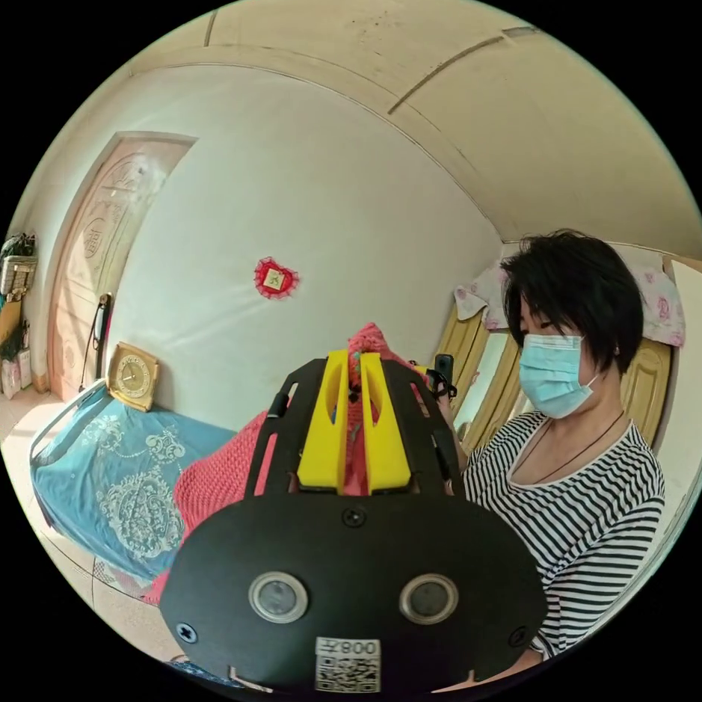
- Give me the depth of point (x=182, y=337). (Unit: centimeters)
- 87.3 centimeters
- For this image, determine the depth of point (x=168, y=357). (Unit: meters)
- 0.845 meters
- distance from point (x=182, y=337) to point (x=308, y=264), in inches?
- 30.9 inches
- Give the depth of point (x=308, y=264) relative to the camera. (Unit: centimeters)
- 112.0 centimeters
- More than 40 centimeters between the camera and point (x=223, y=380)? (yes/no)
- yes
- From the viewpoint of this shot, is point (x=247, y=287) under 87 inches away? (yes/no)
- yes
